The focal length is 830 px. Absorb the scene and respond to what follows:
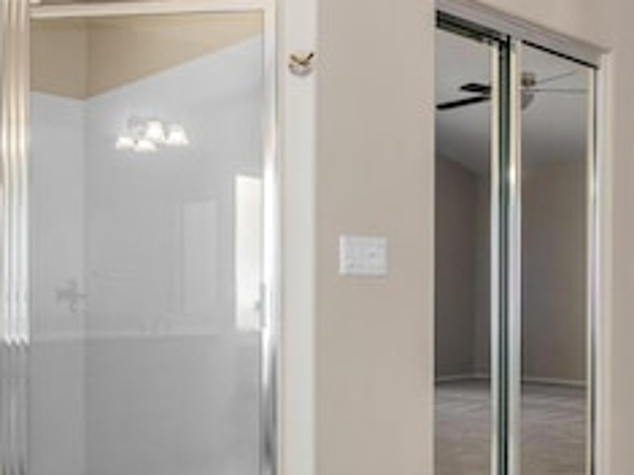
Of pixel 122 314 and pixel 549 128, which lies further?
pixel 549 128

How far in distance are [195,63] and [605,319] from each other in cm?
210

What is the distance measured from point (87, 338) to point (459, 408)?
1371mm

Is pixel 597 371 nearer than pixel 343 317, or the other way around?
pixel 343 317

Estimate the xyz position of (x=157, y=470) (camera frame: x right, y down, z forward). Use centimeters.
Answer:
(-51, 76, 261)

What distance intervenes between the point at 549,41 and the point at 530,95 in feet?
0.74

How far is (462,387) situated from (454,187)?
711 millimetres

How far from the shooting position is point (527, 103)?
3515 millimetres

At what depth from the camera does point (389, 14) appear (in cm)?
273

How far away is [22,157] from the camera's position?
2.41m

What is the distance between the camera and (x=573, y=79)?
3.75 m

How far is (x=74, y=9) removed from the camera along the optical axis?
2538mm

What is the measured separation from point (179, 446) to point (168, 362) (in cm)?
28

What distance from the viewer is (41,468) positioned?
2427 mm

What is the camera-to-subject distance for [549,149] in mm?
3624

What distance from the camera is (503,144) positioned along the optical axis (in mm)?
3405

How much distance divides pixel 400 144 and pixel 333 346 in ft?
2.27

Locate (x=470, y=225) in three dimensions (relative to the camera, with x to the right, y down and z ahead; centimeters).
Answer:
(53, -3, 326)

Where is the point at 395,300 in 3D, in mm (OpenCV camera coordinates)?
(222, 202, 2692)

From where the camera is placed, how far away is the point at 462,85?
325 cm

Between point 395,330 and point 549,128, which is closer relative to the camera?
point 395,330
